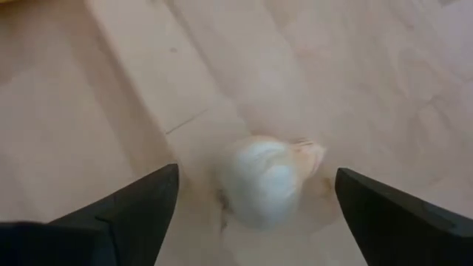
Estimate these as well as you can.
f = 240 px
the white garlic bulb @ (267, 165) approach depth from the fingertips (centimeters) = 0.9
